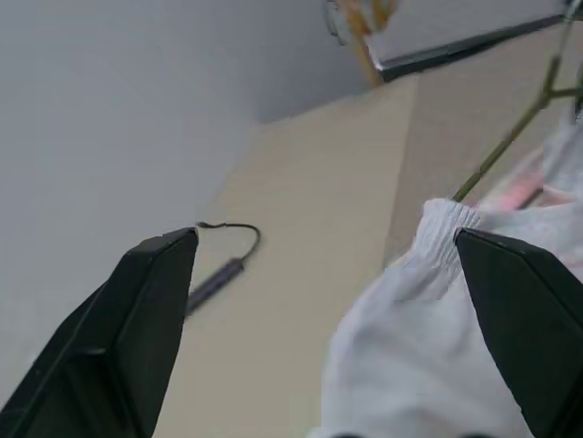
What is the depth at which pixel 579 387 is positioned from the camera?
0.205 feet

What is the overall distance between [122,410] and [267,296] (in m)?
0.382

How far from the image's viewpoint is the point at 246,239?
1.797ft

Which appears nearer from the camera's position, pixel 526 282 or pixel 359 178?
pixel 526 282

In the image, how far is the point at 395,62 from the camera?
750 millimetres

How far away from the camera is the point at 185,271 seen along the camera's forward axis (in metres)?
0.094

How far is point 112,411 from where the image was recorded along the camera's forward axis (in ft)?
0.212

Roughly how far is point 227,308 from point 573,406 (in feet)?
1.392

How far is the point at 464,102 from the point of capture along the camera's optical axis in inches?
20.86

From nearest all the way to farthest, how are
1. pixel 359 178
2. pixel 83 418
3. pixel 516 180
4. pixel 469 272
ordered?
pixel 83 418 → pixel 469 272 → pixel 516 180 → pixel 359 178

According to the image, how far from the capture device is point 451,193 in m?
0.415

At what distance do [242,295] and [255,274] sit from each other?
0.031 metres

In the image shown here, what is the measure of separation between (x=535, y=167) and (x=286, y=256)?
27.9 cm

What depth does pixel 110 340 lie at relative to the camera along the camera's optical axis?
60 mm

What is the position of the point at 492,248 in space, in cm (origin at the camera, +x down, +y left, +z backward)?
(0.7, -4.6, -9.0)

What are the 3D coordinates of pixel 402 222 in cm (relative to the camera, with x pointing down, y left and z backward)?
(0.5, -11.8, -42.1)

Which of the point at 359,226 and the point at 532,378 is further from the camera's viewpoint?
the point at 359,226

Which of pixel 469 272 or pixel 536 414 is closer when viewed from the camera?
pixel 536 414

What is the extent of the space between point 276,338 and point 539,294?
0.341 meters

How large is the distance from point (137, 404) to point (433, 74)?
679 millimetres

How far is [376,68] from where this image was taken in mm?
767

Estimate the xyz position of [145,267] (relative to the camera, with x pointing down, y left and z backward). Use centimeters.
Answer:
(0.9, 2.8, -7.4)

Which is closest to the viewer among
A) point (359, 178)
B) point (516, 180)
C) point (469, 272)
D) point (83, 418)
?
point (83, 418)
